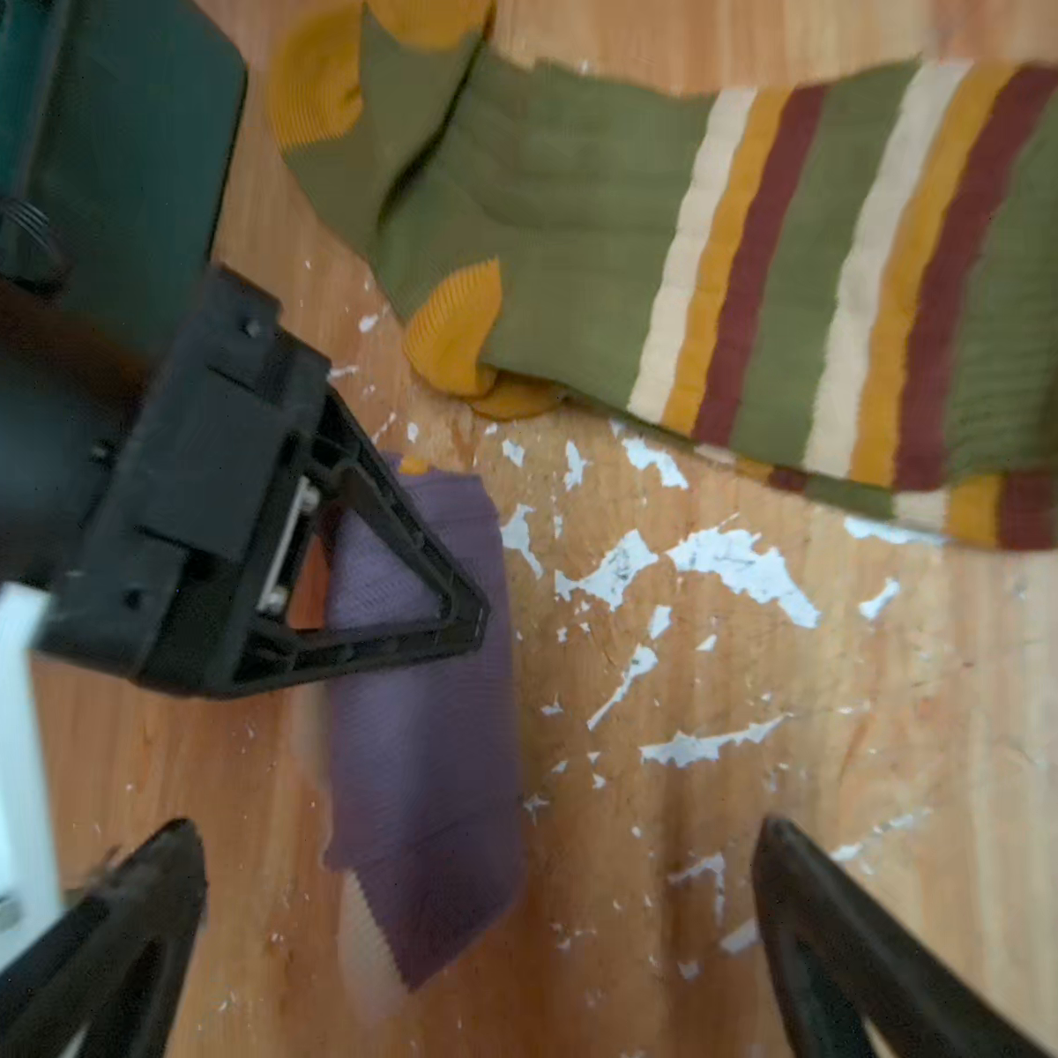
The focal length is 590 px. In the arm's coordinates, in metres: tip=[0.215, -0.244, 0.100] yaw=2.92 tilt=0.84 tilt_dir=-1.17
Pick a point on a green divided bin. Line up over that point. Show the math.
Green divided bin: pixel (72, 100)
Spot straight below the gripper: (633, 754)
Gap right in the picture ≈ -0.186 m
Gap up in the picture ≈ 0.226 m
Picture right, in the arm's axes = (cos(yaw), sin(yaw)) = (cos(2.92), sin(2.92)) = (-0.976, 0.220)
Picture up, in the arm's axes = (-sin(yaw), cos(yaw)) = (-0.220, -0.976)
Move = gap right × picture right + gap up × picture up = -0.186 × (-0.976, 0.220) + 0.226 × (-0.220, -0.976) = (0.132, -0.261) m
Goal = tip + move = (0.215, -0.244) + (0.132, -0.261) = (0.347, -0.505) m
Length of the move = √(0.132² + (-0.261)²) = 0.292 m
Lined up before the move (within 0.02 m)? 0.292 ≥ 0.02, so no
